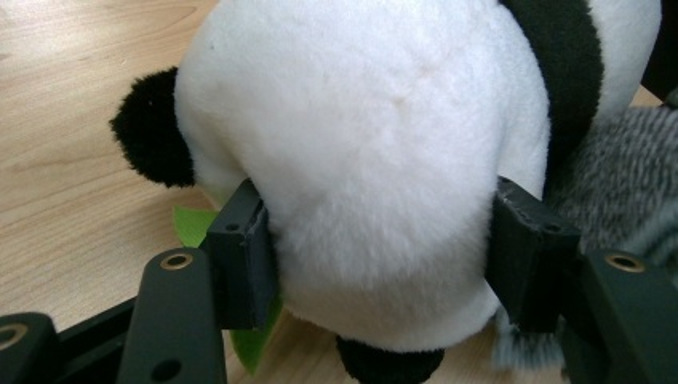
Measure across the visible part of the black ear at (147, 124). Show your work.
Physical size ≈ 3.5 cm
Edges: (140, 79), (158, 182)
Size in pixels = sqrt((158 - 140)^2 + (182 - 79)^2) = 105 px
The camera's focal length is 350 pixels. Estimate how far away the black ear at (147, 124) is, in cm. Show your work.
Distance from the camera = focal length * physical size / size in pixels = 350 * 3.5 / 105 = 11.7 cm
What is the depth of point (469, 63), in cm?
9.1
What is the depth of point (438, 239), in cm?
7.7
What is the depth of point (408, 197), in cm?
7.5
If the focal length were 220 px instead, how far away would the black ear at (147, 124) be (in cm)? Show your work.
Distance from the camera = focal length * physical size / size in pixels = 220 * 3.5 / 105 = 7.3 cm
